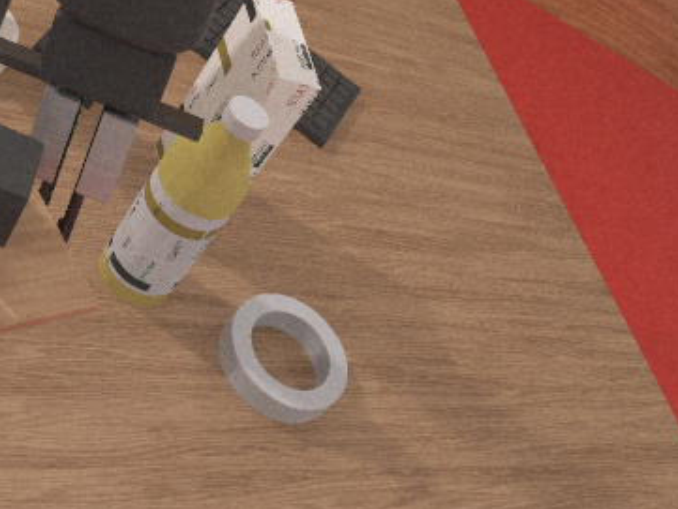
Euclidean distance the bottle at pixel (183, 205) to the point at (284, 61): 139mm
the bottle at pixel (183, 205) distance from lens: 658mm
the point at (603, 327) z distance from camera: 1101mm
